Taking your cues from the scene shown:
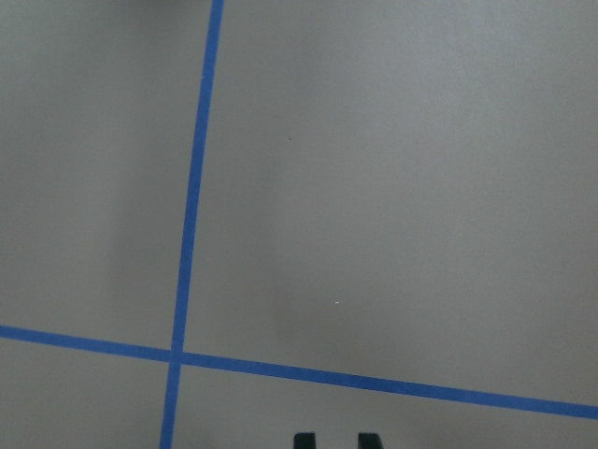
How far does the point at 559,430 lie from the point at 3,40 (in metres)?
0.556

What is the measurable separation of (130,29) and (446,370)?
0.378 meters

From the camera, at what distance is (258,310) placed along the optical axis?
34.7 centimetres

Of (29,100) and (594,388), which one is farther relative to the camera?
(29,100)

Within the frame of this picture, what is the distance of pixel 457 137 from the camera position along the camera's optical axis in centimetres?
33.9

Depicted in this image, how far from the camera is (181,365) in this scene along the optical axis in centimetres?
35.1

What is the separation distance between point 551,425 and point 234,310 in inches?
10.31

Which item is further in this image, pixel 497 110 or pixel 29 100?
pixel 29 100

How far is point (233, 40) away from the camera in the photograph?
13.92 inches

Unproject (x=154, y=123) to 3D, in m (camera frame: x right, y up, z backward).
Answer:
(-0.120, 0.083, -0.357)

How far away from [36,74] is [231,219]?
20.9 centimetres

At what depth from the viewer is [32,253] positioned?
1.190ft

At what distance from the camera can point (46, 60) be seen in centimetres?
36.5

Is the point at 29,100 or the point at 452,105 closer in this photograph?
the point at 452,105

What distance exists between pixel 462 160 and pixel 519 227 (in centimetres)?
6.8

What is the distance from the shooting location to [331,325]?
343 millimetres

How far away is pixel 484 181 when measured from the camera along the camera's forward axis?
33.7 cm

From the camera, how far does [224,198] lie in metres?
0.352

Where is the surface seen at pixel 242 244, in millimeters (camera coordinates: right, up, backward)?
(-46, -17, -350)

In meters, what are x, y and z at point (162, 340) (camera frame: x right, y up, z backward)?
(-0.112, -0.096, -0.353)

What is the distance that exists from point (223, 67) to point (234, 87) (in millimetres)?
19
